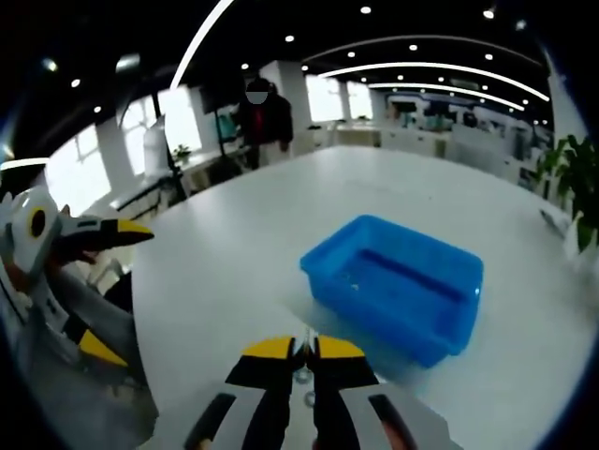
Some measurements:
Where along the depth axis is pixel [449, 202], counting from the camera?
about 361 mm
what depth is pixel [317, 316] at
about 198 mm
what's the real distance pixel [287, 174] to pixel [201, 176]
about 2549 mm
From this vantage point, how far off is pixel [287, 174]?
about 659 mm
Which one is closer to the lens, pixel [354, 228] or pixel [288, 231], in this image?
pixel [354, 228]
Assess if pixel [201, 176] is at a larger distance from the camera than pixel [295, 387]. Write 1 for yes and 0 for no.
1
How far is pixel [288, 231] to pixel [354, 228]?
about 137 mm
